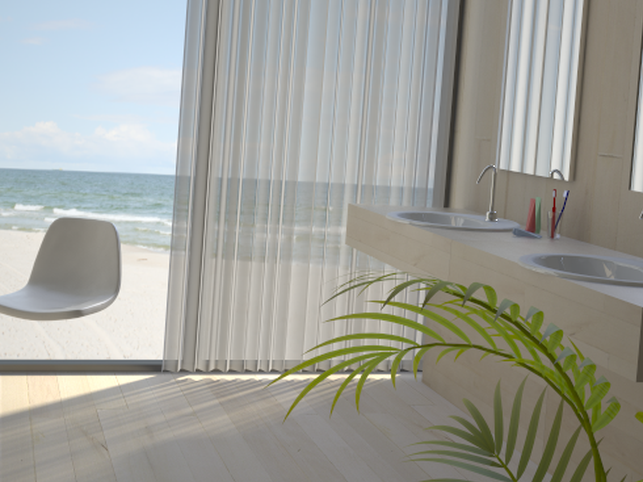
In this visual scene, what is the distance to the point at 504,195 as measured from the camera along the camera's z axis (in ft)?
15.4

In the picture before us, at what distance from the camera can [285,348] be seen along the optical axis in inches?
198

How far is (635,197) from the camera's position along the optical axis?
3694 mm

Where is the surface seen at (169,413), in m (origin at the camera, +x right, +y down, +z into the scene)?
(-0.56, 0.63, 4.42)

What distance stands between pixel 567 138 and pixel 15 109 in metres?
11.6

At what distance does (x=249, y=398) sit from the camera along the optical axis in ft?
15.4

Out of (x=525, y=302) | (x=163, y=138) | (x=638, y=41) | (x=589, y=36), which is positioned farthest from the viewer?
(x=163, y=138)

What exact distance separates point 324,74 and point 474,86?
66cm

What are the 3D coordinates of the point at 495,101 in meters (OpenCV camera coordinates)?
(0.73, -0.58, 4.80)

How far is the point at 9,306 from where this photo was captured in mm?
4251

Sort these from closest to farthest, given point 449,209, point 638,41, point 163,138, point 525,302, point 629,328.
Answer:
point 629,328 < point 525,302 < point 638,41 < point 449,209 < point 163,138

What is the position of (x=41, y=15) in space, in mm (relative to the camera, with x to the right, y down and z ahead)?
(-3470, -2810, 14558)

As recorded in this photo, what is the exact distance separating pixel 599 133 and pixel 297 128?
1457 mm

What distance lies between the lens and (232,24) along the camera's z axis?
480cm

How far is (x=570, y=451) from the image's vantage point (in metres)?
1.57

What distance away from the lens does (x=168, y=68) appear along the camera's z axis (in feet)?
48.9

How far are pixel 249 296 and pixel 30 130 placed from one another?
34.0ft

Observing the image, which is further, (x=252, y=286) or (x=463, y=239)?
(x=252, y=286)

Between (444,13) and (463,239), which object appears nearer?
(463,239)

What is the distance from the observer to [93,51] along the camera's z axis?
1474 cm

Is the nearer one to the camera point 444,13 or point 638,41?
point 638,41

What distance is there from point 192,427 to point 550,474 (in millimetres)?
1276

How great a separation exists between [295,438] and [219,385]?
77 centimetres
